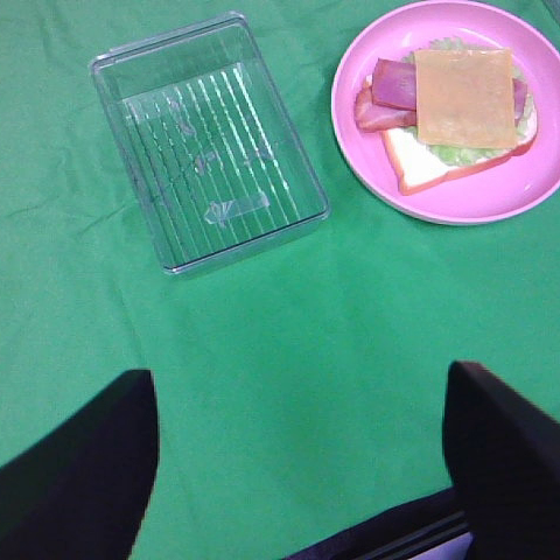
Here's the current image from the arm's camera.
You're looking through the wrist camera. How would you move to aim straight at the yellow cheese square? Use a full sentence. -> The in-plane displacement between the gripper axis and the yellow cheese square amounts to 145 millimetres to the right and 32 millimetres up.
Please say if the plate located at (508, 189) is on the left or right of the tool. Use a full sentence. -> The plate lies to the gripper's right.
